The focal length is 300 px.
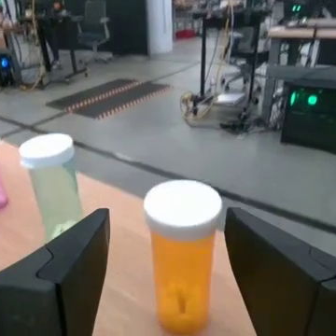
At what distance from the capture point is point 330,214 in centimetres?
174.8

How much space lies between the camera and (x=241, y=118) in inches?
112.05

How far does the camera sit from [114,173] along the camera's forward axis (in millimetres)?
2162

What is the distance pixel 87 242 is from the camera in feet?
0.246

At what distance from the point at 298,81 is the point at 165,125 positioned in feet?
3.850

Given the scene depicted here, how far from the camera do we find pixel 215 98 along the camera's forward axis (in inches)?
123.90

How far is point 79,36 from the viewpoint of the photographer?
4935 mm

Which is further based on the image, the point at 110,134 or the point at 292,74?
the point at 110,134

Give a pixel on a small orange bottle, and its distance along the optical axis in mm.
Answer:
(182,254), 106 mm

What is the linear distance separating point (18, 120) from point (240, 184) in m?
2.424

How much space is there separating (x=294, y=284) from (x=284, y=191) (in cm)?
199.8

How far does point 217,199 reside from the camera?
0.110 m

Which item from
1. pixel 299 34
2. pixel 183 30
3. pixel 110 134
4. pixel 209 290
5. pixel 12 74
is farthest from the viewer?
pixel 183 30

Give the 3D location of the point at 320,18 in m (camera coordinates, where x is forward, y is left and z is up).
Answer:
(2.551, -1.226, 1.213)

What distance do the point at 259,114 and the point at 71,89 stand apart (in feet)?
8.441

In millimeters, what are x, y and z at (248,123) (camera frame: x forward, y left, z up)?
(2802, -719, 399)

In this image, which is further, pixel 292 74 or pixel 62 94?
pixel 62 94

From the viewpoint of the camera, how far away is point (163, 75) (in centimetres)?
457.9
